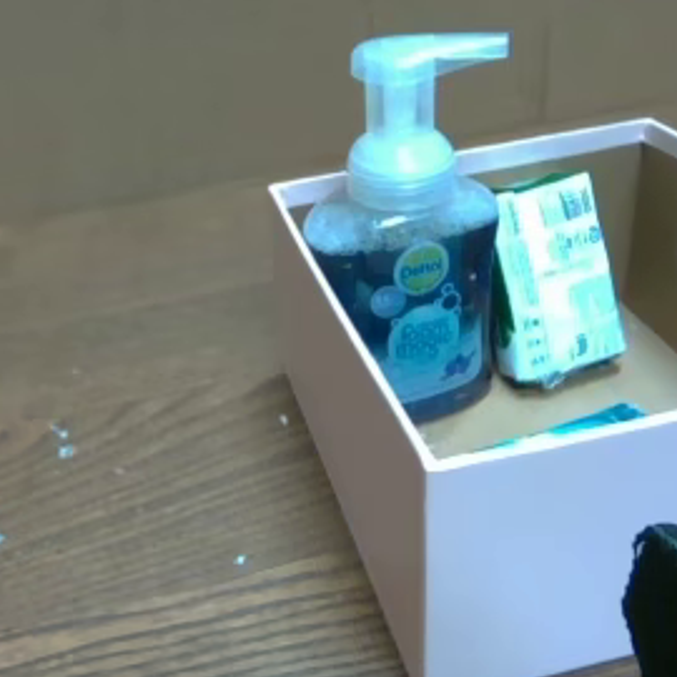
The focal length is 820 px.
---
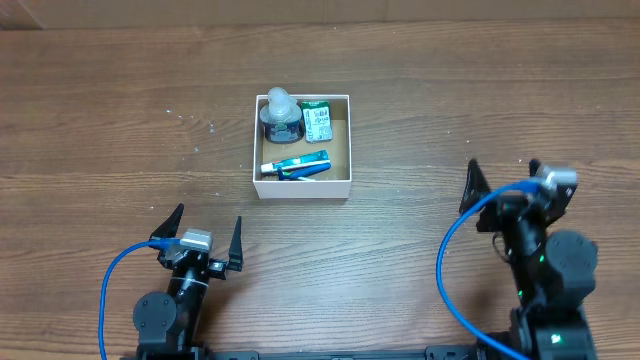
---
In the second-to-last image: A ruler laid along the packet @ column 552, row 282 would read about 9.1 cm.
